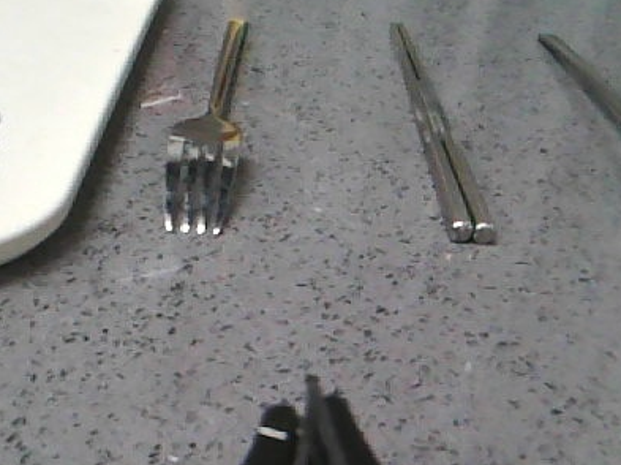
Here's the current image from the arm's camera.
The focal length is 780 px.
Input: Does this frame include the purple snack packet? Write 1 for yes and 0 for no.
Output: 0
